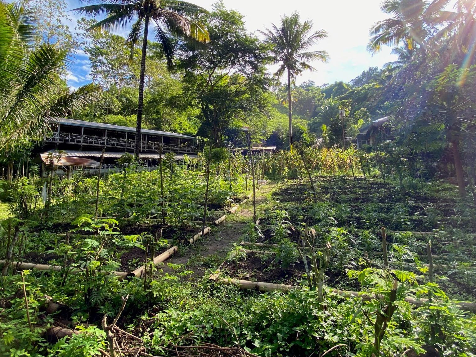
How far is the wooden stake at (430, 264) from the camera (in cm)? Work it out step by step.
Edge pixels: (428, 241), (431, 282)
Physical span ≈ 34.7 cm
Apparent span = √((431 - 428)² + (282 - 241)²) = 41 px
Focal length ≈ 260 px
Distance = focal length × physical span / apparent span = 260 × 34.7 / 41 = 220.0 cm
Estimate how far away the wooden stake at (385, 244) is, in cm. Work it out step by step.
Edge pixels: (382, 226), (386, 266)
Physical span ≈ 34.0 cm
Apparent span = √((386 - 382)² + (266 - 226)²) = 40 px
Distance = focal length × physical span / apparent span = 260 × 34.0 / 40 = 221.0 cm
